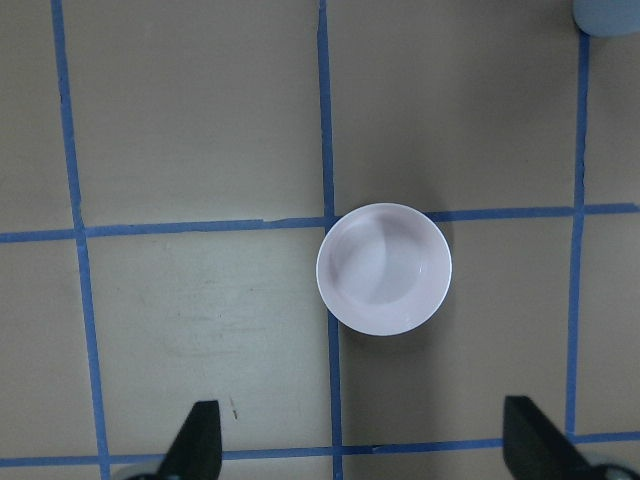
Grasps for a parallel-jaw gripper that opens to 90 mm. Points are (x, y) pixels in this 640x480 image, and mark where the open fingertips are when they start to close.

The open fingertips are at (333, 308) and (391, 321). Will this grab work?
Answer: No

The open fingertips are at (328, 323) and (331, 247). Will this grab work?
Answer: No

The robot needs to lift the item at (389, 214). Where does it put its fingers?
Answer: [[345, 342], [354, 267]]

